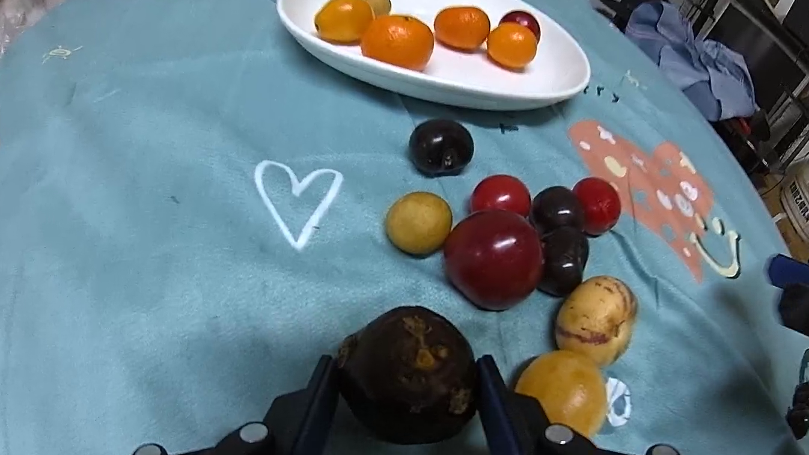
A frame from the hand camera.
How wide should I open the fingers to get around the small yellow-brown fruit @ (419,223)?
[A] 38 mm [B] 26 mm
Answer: [B]
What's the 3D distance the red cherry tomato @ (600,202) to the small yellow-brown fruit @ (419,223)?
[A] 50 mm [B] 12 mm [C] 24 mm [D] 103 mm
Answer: [D]
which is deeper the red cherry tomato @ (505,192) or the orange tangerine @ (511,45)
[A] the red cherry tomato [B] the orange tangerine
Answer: [B]
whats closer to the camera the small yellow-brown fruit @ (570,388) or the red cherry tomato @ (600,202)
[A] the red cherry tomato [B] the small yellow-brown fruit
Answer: [B]
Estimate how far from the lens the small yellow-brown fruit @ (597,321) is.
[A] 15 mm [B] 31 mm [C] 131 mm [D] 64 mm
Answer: [C]
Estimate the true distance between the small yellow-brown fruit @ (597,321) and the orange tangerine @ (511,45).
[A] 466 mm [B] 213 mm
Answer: [B]
